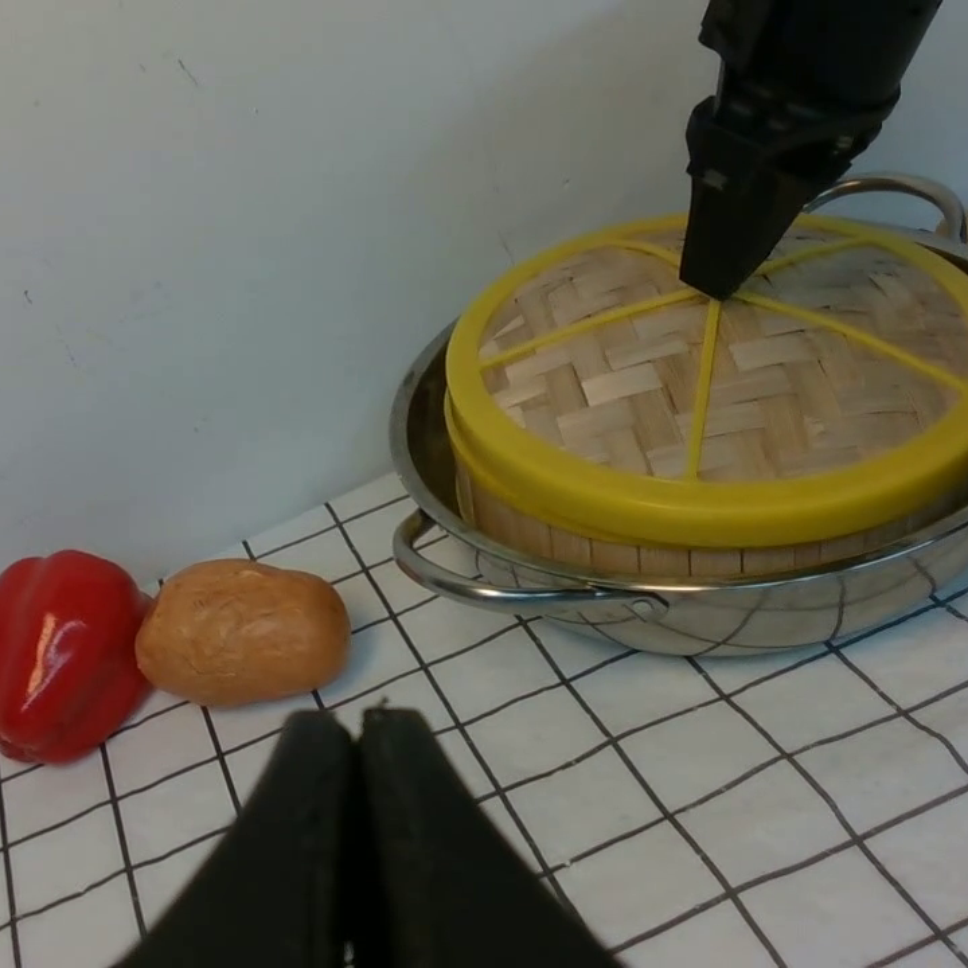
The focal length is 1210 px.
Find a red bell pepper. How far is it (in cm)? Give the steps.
Location: (50, 690)
Opposite edges: (56, 553), (56, 762)
Size in the image = 762 - 553 = 209 px
Actual size ≈ 9.1 cm
Distance = focal length · actual size / size in the image = 1210 · 9.1 / 209 = 52.7 cm
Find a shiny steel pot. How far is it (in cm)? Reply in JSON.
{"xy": [702, 616], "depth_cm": 45.3}
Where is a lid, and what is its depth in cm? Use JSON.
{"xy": [785, 452], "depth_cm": 44.7}
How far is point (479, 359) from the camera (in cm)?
52.9
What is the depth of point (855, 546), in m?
0.442
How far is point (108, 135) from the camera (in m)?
0.517
